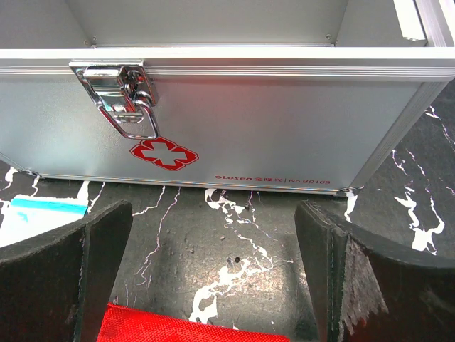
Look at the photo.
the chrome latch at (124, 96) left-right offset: left 32 mm
